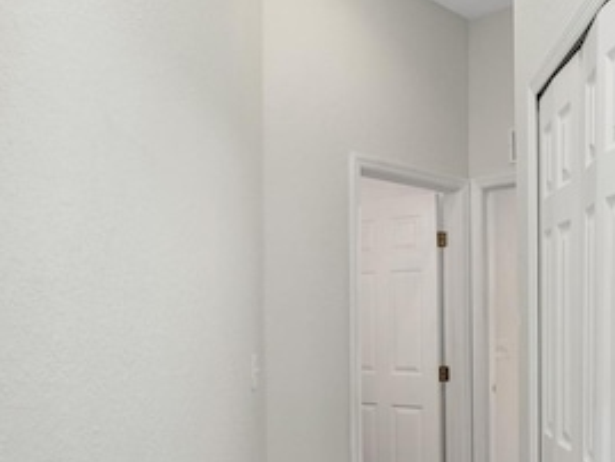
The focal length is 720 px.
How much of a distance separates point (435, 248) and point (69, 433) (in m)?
2.82

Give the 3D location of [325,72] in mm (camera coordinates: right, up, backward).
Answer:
(98, 666, -3228)

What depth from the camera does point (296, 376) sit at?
2982 mm

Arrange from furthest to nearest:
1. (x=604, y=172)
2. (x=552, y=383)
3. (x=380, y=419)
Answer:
(x=380, y=419)
(x=552, y=383)
(x=604, y=172)

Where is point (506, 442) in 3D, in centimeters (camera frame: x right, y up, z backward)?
(113, -120, -389)

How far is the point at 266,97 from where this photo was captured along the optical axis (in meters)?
3.00

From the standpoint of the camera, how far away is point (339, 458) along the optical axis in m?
3.11

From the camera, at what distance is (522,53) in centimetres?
230

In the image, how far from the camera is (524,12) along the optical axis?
228 cm

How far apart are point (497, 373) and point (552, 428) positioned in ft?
6.68

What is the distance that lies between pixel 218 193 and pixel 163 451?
0.84 m

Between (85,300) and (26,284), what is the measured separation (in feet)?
0.63

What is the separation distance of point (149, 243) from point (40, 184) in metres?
0.46

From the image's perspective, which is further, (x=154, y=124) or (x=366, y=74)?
(x=366, y=74)

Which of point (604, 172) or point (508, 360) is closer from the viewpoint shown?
point (604, 172)

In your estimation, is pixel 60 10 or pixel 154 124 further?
pixel 154 124

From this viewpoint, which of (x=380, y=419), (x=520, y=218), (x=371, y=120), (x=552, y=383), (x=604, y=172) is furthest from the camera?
(x=380, y=419)

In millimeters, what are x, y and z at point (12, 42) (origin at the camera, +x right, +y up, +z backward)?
(-381, 244, -1090)

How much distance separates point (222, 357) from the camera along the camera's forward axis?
2.17 meters

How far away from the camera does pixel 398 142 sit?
3490 mm

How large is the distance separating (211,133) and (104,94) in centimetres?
75

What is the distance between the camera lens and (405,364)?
3.89m

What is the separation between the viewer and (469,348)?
3.68m
